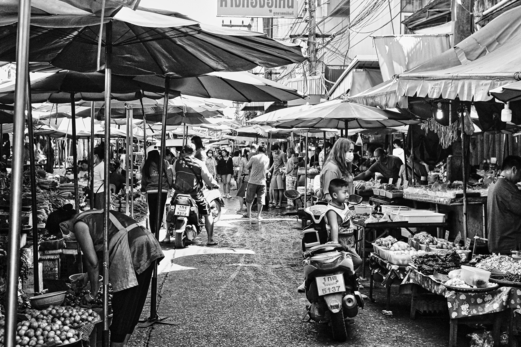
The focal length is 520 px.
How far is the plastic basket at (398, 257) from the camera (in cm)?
686.7
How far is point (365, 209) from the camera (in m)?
9.92
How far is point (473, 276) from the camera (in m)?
5.54
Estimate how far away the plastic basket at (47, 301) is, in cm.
445.7
